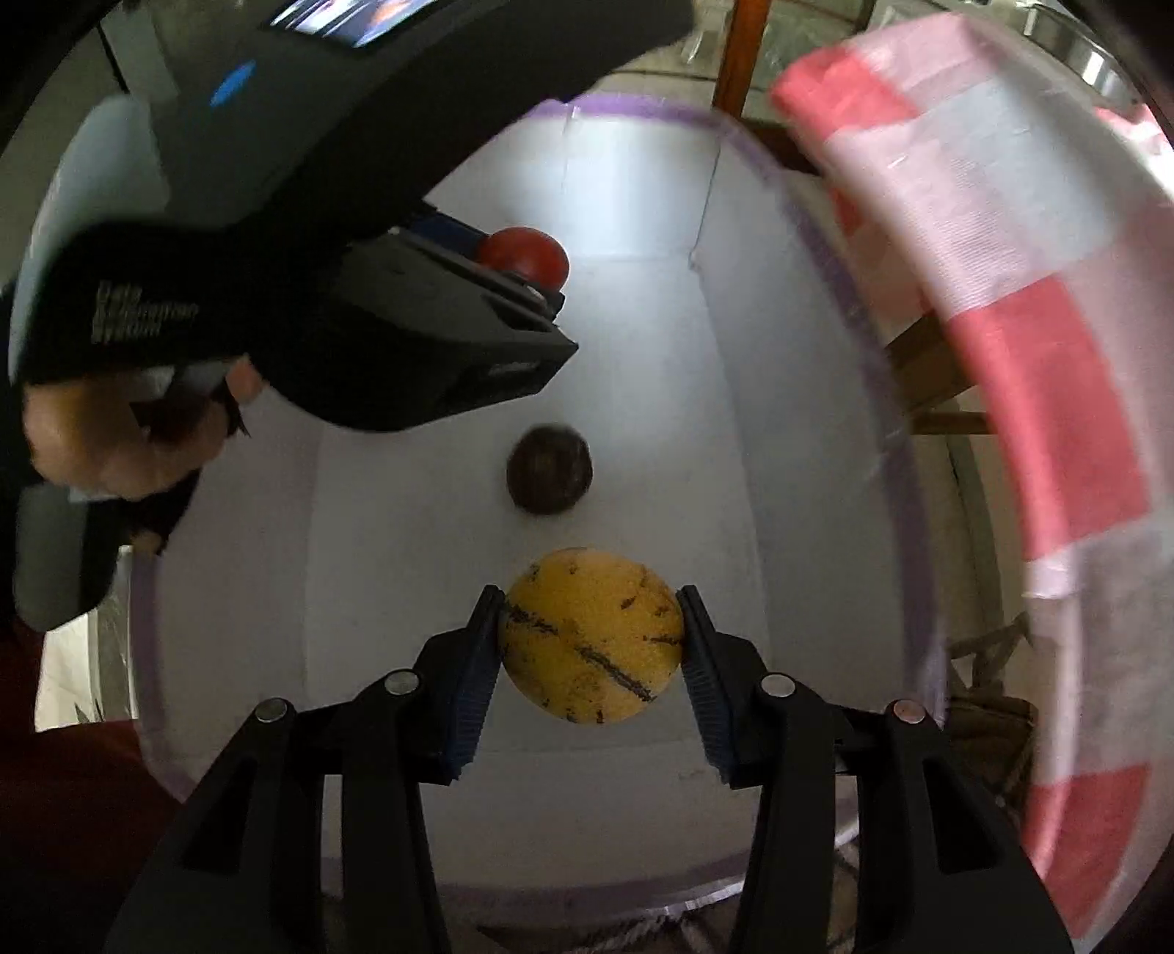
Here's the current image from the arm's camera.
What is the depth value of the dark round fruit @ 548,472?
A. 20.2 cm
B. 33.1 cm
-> A.
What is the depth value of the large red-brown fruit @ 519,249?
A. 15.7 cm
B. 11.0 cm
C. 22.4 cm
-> A.
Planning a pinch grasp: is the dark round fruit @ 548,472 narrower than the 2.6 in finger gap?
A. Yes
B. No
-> A.
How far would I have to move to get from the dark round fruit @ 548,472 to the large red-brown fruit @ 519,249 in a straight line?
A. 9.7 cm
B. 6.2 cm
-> A.
